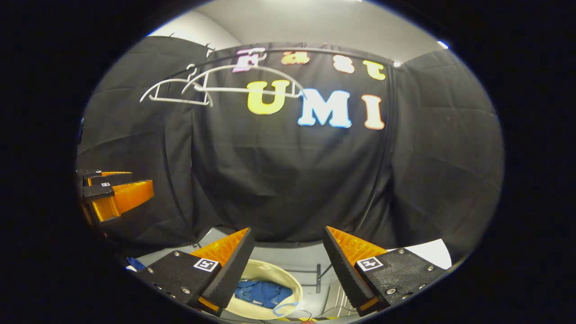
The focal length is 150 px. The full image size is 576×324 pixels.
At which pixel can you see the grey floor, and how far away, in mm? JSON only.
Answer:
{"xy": [288, 258], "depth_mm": 953}

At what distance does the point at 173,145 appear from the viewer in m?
0.759

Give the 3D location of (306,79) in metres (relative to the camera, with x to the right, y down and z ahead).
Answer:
(0.122, -0.682, 0.845)

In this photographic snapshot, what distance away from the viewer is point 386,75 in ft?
2.480

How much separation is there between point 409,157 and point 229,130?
4.085 feet

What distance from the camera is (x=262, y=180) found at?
3.127 ft

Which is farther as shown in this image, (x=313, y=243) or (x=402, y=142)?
(x=313, y=243)

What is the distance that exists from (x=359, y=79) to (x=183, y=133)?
4.534 ft

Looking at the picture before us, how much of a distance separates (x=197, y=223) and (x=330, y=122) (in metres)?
1.347

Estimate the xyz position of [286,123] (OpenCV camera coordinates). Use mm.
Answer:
(-13, -305, 891)

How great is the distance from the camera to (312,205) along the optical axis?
1.005 metres

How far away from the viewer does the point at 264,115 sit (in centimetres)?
89.5

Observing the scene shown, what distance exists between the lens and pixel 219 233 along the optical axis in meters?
1.067

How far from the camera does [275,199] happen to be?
97.9 cm

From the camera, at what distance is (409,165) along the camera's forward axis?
2.308ft

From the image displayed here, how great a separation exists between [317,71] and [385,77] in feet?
1.968

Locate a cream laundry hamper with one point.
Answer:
(294, 281)
